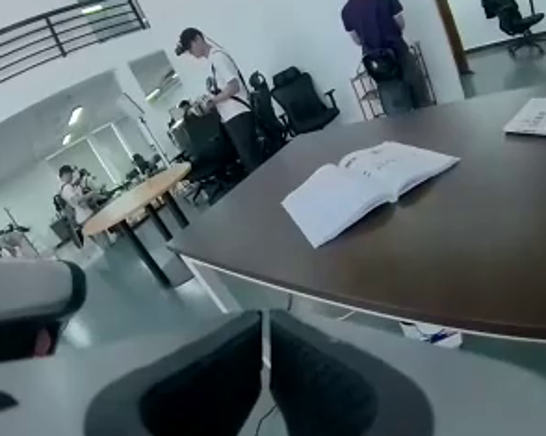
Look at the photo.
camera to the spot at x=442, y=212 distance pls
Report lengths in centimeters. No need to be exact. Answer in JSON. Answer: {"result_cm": 46}
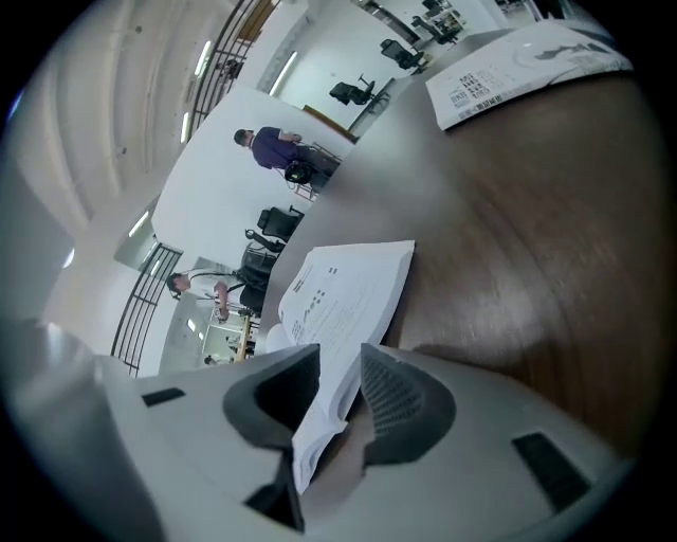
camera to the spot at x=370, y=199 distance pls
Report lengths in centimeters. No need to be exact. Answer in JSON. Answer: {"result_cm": 23}
